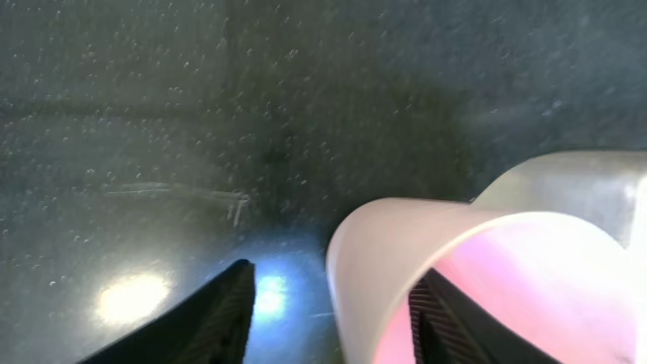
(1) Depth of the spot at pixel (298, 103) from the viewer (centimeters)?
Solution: 13.8
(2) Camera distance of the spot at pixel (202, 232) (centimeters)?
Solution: 13.5
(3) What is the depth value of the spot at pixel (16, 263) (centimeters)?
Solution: 12.0
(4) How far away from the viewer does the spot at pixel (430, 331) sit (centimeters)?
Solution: 7.3
